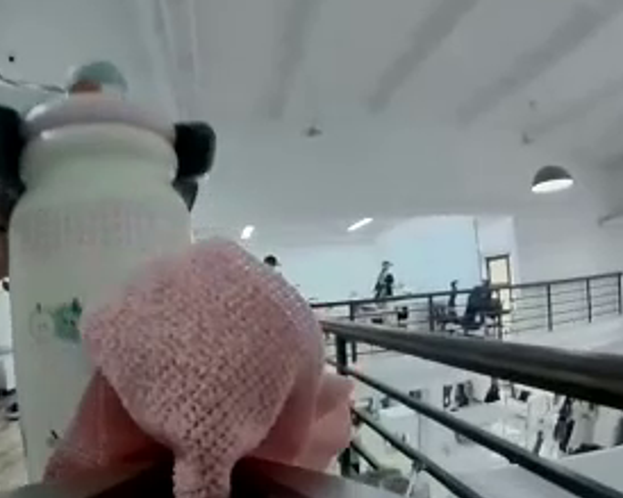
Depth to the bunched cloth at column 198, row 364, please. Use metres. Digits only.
0.085

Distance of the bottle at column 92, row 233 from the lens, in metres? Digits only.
0.103

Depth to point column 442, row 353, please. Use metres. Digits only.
0.901

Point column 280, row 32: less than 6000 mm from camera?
yep

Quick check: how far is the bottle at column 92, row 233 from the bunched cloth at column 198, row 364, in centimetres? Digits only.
6.2

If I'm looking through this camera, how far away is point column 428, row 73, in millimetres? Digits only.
4017

